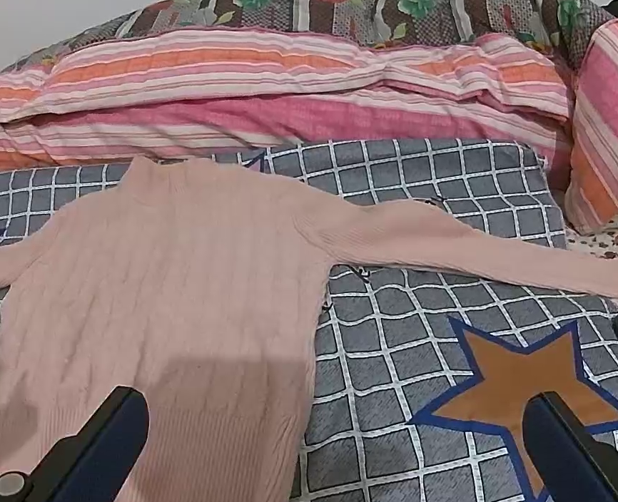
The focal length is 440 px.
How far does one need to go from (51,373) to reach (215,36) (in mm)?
524

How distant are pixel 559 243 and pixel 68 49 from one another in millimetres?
851

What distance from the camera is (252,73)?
578 millimetres

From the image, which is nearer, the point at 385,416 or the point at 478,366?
the point at 385,416

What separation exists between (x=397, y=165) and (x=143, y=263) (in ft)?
1.129

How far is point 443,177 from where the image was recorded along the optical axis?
0.570 metres

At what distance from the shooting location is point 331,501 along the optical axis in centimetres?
26.0

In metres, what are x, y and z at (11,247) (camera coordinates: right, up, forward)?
(-0.412, 0.009, 0.509)

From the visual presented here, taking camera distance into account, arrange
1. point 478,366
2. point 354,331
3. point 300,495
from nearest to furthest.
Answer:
point 300,495 → point 478,366 → point 354,331

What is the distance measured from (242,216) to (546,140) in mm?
458

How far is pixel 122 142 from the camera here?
59.8 cm

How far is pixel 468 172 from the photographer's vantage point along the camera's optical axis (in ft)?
1.855

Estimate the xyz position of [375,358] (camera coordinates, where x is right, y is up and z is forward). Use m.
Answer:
(0.053, -0.087, 0.349)

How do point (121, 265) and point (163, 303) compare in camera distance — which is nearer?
point (163, 303)

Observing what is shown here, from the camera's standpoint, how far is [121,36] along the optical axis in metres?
0.629

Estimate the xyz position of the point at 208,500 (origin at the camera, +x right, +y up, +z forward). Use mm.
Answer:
(-68, -161, 248)

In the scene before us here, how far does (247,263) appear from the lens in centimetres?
46.2

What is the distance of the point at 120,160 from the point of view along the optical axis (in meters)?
0.609

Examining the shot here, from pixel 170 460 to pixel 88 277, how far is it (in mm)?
261

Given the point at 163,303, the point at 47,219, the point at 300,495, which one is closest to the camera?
the point at 300,495

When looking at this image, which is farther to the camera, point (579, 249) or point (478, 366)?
point (579, 249)

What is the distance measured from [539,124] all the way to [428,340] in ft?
1.398

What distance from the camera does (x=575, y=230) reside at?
21.45 inches
